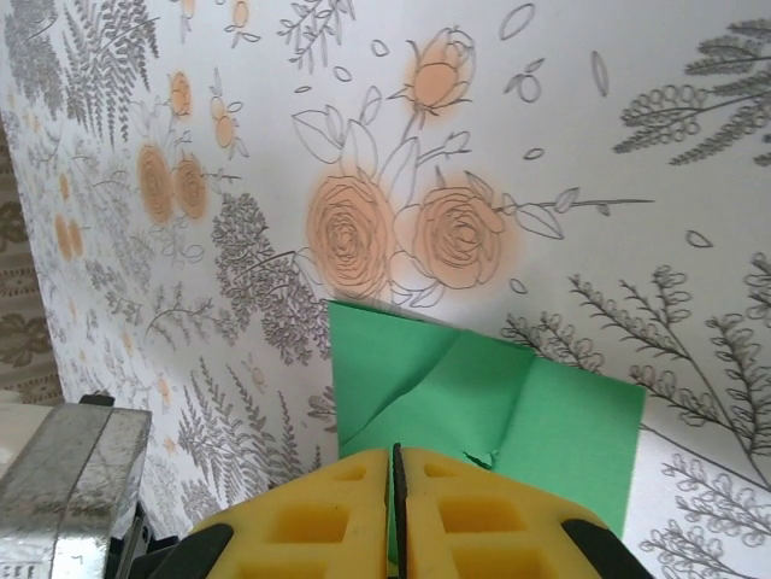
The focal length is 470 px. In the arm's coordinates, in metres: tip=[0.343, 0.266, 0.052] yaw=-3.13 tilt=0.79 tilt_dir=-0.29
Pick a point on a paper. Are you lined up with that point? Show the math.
Paper: pixel (464, 395)
Spot straight below the gripper: (493, 405)
Gap right in the image ≈ -0.009 m
Gap up in the image ≈ 0.000 m
Image right, in the arm's axes = (cos(yaw), sin(yaw)) = (cos(-3.13), sin(-3.13)) = (-1.000, -0.012)
Image up, in the arm's axes = (-sin(yaw), cos(yaw)) = (0.012, -1.000)
Move = gap right × image right + gap up × image up = -0.009 × (-1.000, -0.012) + 0.000 × (0.012, -1.000) = (0.009, 0.000) m
New position = tip + move = (0.343, 0.266) + (0.009, 0.000) = (0.352, 0.266) m
Distance to move = √(0.009² + 0.000²) = 0.009 m
Lined up (within 0.02 m)? 0.009 < 0.02, so yes
